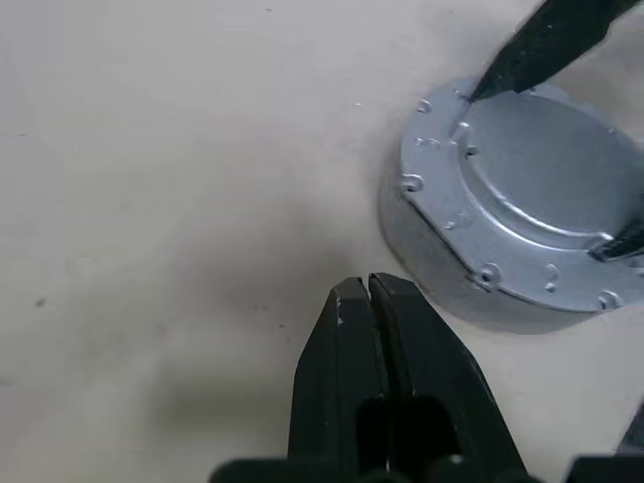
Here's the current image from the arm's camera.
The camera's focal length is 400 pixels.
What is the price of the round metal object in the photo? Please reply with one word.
Unknown
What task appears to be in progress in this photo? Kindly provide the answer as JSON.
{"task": "handling a round grey metal part on a pale surface"}
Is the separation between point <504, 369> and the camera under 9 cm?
Nope.
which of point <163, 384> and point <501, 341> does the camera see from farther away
Point <501, 341> sits farther back.
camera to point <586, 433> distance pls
Depth: 12.4 cm.
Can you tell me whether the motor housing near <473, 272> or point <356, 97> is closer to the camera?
Should be the motor housing near <473, 272>.
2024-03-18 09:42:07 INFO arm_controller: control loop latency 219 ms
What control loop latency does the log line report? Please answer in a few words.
219 ms
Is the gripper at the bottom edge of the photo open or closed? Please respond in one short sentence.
The gripper appears to be closed.
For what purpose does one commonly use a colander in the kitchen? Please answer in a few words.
Draining water from food
